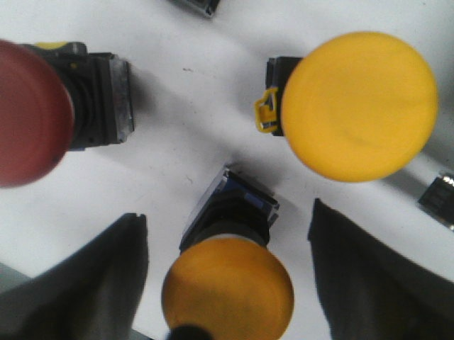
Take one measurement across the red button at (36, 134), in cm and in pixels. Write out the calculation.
Physical span ≈ 3.2 cm
Endpoints: (36, 55), (36, 179)
Apparent span = 179 - 55 = 124 px
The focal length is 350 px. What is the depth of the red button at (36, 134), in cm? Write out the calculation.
Depth = focal length × physical span / apparent span = 350 × 3.2 / 124 = 9.0 cm
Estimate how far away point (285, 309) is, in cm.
9.8
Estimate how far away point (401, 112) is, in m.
0.087
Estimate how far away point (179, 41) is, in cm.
15.6
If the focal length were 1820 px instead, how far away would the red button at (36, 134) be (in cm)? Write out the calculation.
Depth = focal length × physical span / apparent span = 1820 × 3.2 / 124 = 47.0 cm
